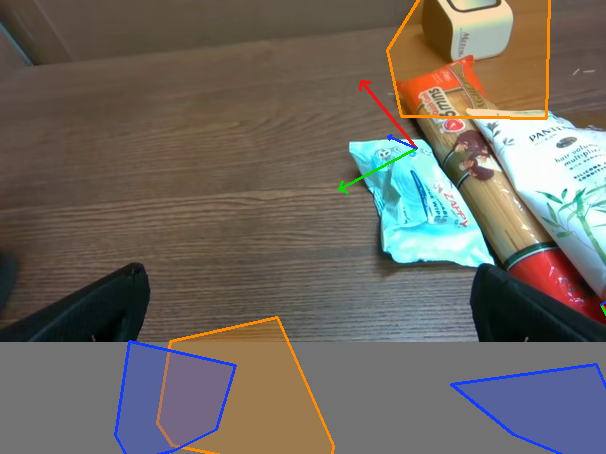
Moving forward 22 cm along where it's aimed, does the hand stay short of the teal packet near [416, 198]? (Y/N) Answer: N.
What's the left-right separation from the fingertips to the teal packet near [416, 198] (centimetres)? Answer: 9.0 to the right
